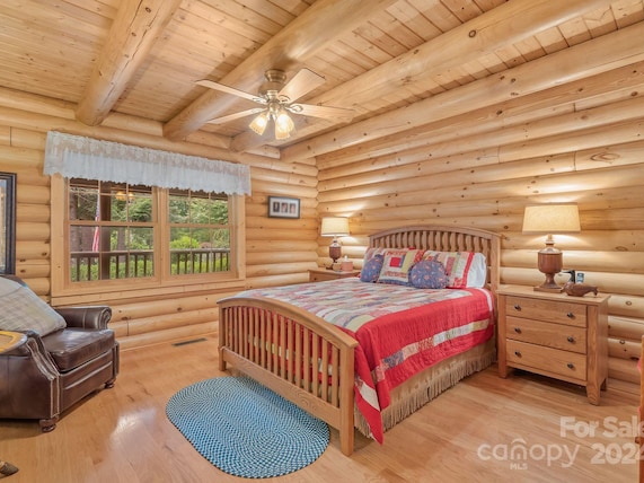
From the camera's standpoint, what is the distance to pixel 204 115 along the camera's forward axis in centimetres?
333

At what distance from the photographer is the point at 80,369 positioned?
8.16 feet

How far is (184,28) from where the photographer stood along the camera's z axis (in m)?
2.28

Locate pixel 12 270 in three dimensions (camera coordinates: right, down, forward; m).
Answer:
(-2.86, 0.27, 3.18)

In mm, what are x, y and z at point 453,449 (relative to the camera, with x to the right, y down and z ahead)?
(782, 1236, 2089)

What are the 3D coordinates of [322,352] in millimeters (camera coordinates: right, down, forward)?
(-2, 714, 2246)

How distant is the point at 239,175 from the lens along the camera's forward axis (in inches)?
184

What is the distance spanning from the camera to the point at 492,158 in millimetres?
3704

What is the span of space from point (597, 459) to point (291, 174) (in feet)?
15.0

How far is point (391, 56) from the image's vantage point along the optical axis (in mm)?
2657

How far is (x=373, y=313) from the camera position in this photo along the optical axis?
2.39 m

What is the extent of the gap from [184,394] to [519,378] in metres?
2.85

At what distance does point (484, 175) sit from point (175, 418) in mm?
3651

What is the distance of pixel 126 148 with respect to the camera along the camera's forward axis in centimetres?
376

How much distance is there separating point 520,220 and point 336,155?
2.66 meters

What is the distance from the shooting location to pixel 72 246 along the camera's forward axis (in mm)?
3632

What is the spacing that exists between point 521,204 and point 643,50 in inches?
61.3

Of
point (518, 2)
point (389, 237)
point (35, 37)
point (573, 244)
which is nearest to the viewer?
point (518, 2)

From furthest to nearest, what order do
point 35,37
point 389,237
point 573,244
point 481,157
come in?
point 389,237, point 481,157, point 573,244, point 35,37

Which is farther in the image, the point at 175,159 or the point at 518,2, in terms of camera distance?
the point at 175,159

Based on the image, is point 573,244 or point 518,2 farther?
point 573,244

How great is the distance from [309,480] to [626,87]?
3453 mm

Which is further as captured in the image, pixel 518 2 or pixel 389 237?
pixel 389 237
